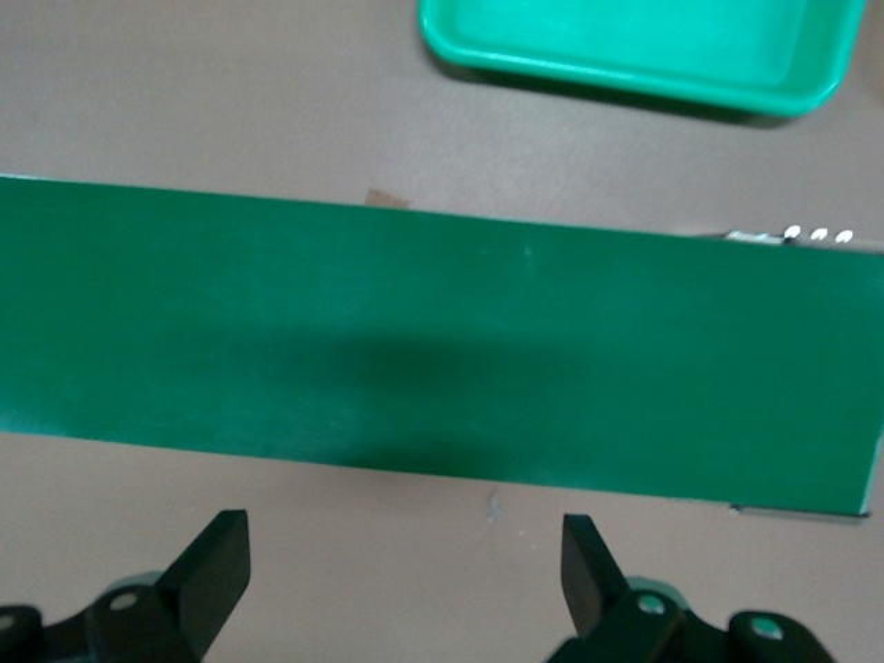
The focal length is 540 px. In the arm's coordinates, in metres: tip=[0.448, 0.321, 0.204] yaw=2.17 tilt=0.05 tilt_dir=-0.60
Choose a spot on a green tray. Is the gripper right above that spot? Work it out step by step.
Green tray: pixel (760, 55)
Where the gripper would land: (435, 407)
Offset right in the image ~ 0.201 m
Offset up in the image ~ 0.206 m
Image right, in the arm's axes = (cos(yaw), sin(yaw)) = (cos(2.17), sin(2.17)) = (-0.564, 0.826)
Image up, in the arm's axes = (-sin(yaw), cos(yaw)) = (-0.826, -0.564)
Move = offset right * image right + offset up * image up = 0.201 * (-0.564, 0.826) + 0.206 * (-0.826, -0.564) = (-0.284, 0.050) m
Goal = tip + move = (0.448, 0.321) + (-0.284, 0.050) = (0.164, 0.371) m
Distance to move = sqrt((-0.284)**2 + 0.050**2) = 0.288 m
Lined up (within 0.02 m)? 0.288 >= 0.02, so no
